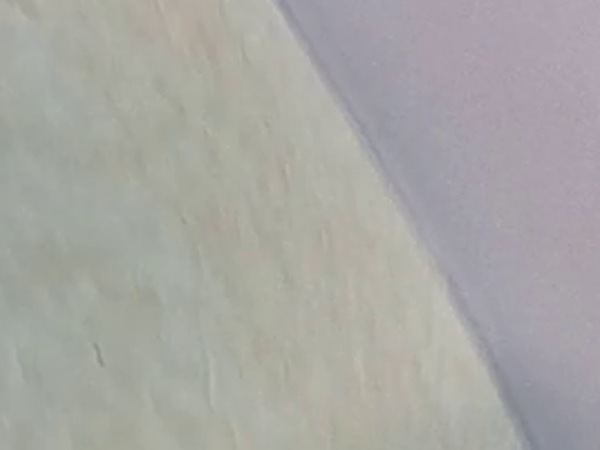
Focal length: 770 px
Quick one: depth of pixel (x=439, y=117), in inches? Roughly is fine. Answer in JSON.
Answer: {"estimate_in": 26}
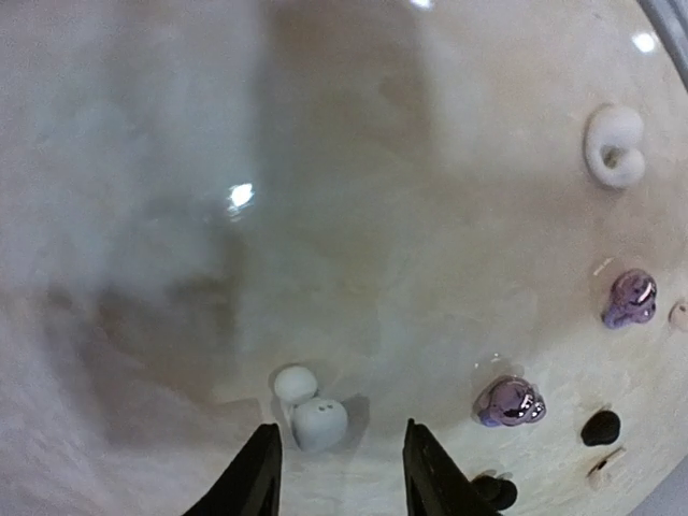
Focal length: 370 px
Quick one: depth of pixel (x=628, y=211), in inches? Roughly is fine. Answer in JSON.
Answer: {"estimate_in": 4}
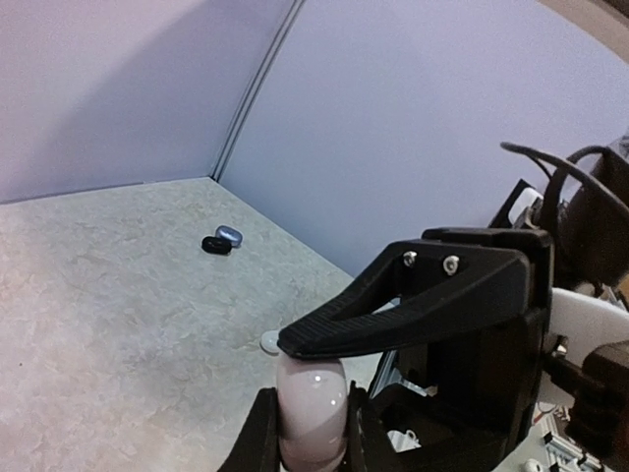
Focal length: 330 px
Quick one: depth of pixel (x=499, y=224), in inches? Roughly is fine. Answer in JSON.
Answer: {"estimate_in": 17}
